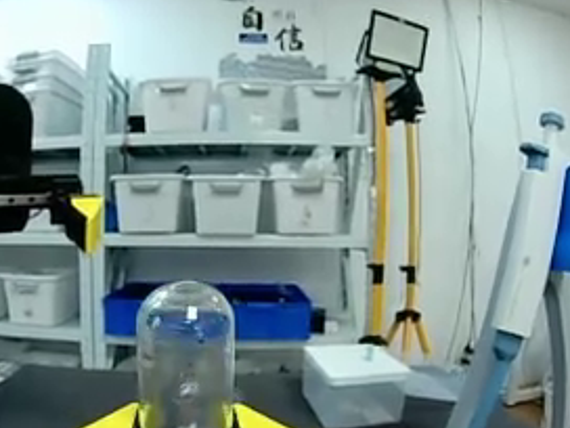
Could you tell me how far apart the spot at x=334, y=26 and the spot at x=273, y=5 really are, in feet?
=> That's roughly 1.2ft.
Hey, which is nearer the camera, the spot at x=334, y=26 or the spot at x=112, y=108?
=> Going with the spot at x=112, y=108.
How far is the spot at x=137, y=34 from me, looking through this camera, in feet?
=> The depth is 7.5ft.
Is it the case that the spot at x=273, y=5 lies farther from the camera than the spot at x=38, y=236?
=> Yes.
i need the depth for the spot at x=72, y=72
Measure in feet.
=> 6.2ft, roughly.
How far away from the viewer does the spot at x=355, y=284 sit, in feet?
=> Somewhere near 7.4ft.
I'm wondering how far the spot at x=112, y=108 is from the spot at x=38, y=236. Measure in feet.
=> roughly 2.3ft
